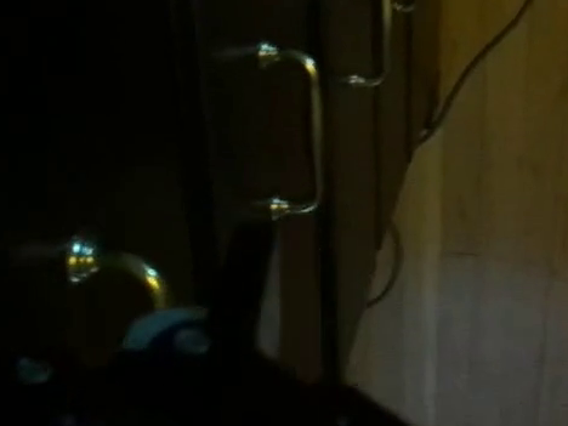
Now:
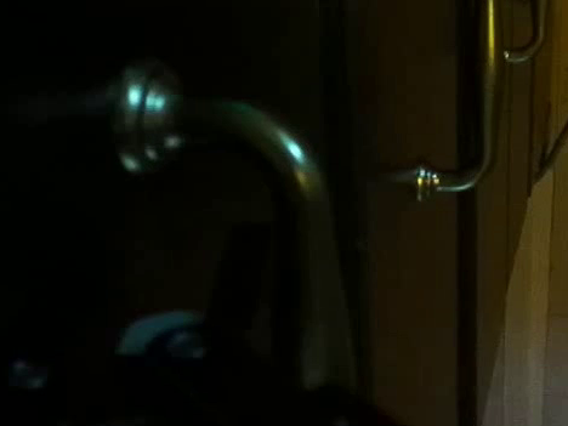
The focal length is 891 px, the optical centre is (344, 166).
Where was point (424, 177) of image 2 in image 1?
[277, 204]
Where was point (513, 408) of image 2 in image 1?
[411, 332]
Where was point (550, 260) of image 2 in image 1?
[441, 206]
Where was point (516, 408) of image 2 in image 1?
[413, 332]
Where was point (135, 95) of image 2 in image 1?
[77, 247]
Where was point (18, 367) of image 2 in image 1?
on the gripper
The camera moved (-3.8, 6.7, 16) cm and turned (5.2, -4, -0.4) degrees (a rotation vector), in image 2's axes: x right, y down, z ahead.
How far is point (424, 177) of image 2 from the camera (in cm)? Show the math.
Same point in image 1: (277, 204)
Lens distortion: small
With the camera's turn undone = (277, 204) rotated by (-5.2, 4, 0.4) degrees = (339, 285)
Disparity in y = 285 - 177 = 108 px
Pixels from centre = 285 - 166 = 119 px
Depth = (focal length * move down - pixels from centre * move ahead) / disparity = (891 * 6.7 - 119 * 16) / 108 = (5969.7 - 1904) / 108 = 4065.7 / 108 = 37.6 cm
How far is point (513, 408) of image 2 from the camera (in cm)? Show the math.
Same point in image 1: (411, 332)
Lens distortion: small
With the camera's turn undone = (411, 332) rotated by (-5.2, 4, 0.4) degrees = (475, 420)
Disparity in x = 475 - 513 = -38 px
Pixels from centre = 475 - 344 = 131 px
Depth = (focal length * move right - pixels from centre * move ahead) / disparity = (891 * (-3.8) - 131 * 16) / (-38) = (-3385.8 - 2096) / (-38) = -5481.8 / (-38) = 144.3 cm
